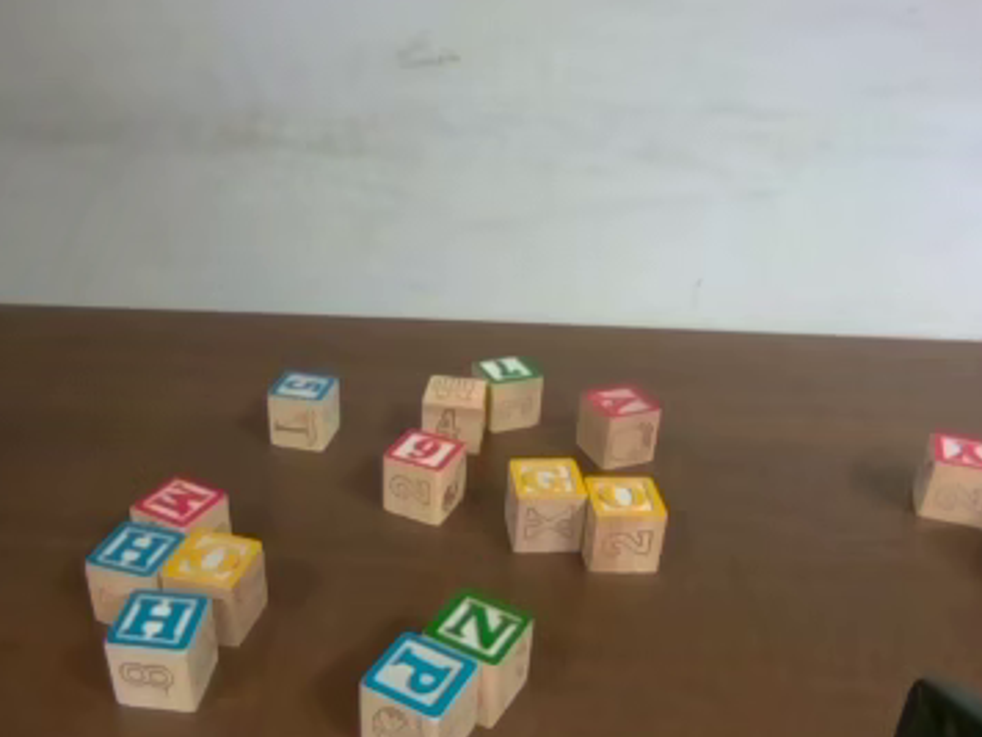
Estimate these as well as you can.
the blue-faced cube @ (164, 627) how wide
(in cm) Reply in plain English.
roughly 3.8 cm
